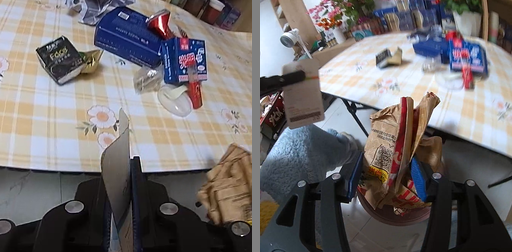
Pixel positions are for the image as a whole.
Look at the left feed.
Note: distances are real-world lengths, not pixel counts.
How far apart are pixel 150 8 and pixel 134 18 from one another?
0.234 meters

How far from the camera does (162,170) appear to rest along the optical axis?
297mm

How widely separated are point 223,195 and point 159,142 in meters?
0.124

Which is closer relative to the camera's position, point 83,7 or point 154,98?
point 154,98

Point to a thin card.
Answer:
(117, 176)

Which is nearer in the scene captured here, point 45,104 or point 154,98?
point 45,104

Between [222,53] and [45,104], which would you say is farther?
[222,53]

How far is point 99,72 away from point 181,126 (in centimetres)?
15.7

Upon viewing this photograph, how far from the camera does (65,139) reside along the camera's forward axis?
26.9 cm

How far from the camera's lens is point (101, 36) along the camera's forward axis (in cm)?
38.8

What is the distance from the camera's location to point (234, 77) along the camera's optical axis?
1.870 feet

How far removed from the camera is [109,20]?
0.408 m

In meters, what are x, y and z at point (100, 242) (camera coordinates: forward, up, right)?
(0.069, -0.038, -0.008)

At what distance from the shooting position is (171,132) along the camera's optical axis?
34.7cm

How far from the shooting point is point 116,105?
0.336 m

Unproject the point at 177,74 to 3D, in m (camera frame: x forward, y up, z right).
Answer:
(0.389, 0.088, 0.088)

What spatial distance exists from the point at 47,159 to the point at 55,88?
11.1 centimetres

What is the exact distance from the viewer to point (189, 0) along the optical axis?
0.792 meters
